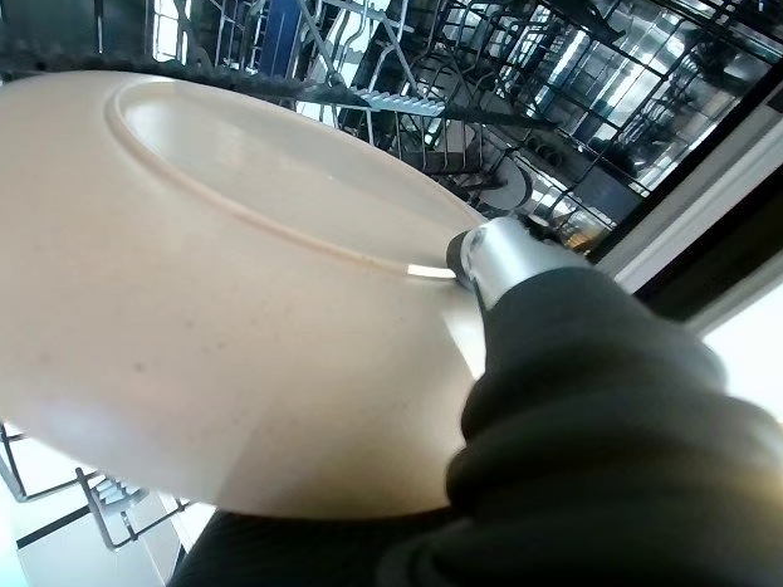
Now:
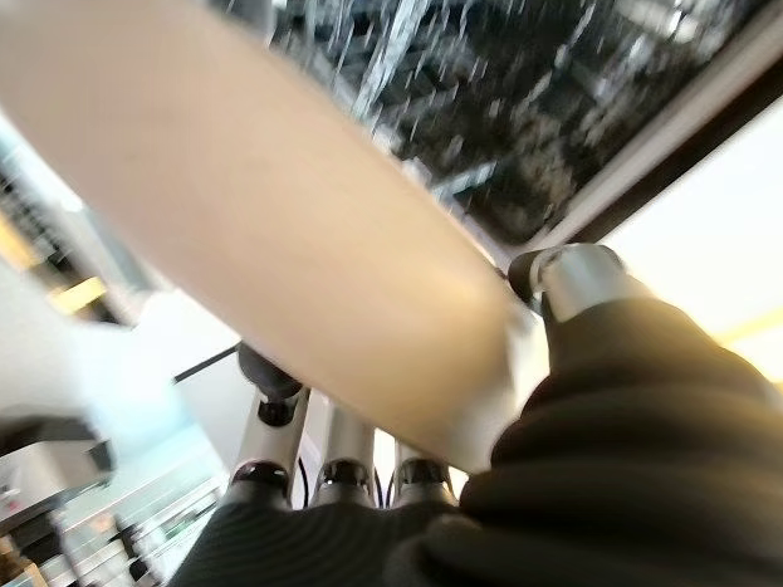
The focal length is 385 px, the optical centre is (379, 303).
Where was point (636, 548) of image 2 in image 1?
on the gripper
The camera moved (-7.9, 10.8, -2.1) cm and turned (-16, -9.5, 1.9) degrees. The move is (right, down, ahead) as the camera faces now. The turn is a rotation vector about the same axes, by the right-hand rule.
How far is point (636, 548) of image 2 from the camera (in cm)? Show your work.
Same point in image 1: it moves with the camera, so can't triangulate
Estimated depth ≈ 4.0 cm
